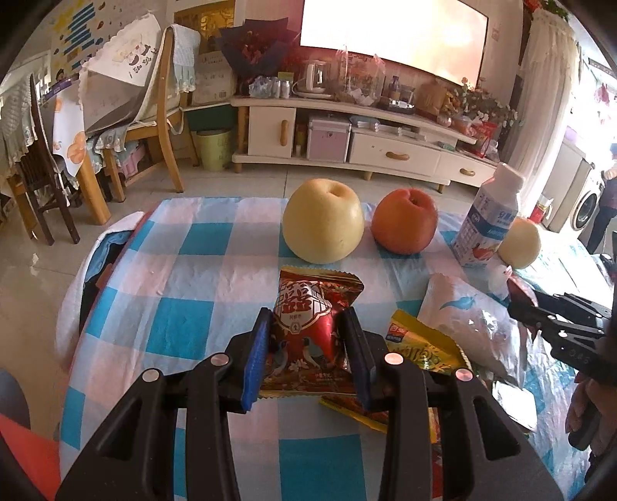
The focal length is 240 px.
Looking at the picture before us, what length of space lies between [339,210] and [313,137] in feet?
3.523

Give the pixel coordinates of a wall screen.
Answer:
(390, 34)

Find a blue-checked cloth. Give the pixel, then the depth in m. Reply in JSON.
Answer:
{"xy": [185, 269], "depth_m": 0.216}

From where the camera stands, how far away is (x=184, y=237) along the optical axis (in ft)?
0.817

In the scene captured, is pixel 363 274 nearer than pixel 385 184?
Yes

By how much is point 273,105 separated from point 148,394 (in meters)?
1.246

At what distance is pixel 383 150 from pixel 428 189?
443mm

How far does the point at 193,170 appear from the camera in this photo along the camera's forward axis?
4.253 feet

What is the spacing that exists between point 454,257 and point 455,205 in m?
1.292

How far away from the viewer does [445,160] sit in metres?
1.204

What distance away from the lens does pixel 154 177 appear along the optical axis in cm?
123.5

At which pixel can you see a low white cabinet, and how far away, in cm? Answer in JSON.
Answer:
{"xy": [347, 135], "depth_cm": 111.0}

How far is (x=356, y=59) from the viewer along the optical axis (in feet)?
2.991

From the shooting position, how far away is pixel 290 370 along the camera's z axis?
0.326 ft

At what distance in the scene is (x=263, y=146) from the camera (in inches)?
46.31

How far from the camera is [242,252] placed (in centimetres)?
24.1

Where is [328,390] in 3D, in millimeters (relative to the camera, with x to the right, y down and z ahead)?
(8, 61, 94)

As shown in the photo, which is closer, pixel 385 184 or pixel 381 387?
pixel 381 387

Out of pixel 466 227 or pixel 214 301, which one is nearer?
pixel 214 301

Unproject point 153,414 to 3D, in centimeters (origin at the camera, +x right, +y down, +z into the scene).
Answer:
(-4.6, 4.7, 4.6)
